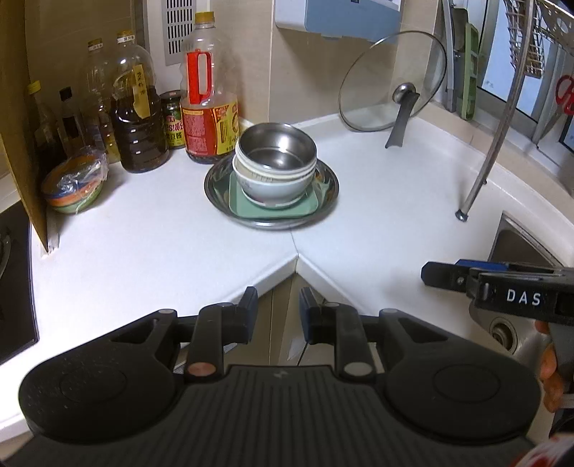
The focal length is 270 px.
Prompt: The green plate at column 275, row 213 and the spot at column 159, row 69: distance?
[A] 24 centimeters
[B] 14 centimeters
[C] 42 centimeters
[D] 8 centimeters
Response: [C] 42 centimeters

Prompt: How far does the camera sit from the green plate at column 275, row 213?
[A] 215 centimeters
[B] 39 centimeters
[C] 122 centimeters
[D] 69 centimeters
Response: [B] 39 centimeters

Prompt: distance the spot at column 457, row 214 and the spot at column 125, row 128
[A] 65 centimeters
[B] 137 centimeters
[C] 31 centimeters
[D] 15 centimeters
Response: [A] 65 centimeters

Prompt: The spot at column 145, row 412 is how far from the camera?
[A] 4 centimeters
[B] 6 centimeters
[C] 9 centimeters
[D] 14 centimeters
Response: [A] 4 centimeters

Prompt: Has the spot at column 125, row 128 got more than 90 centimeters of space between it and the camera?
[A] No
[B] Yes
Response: [A] No

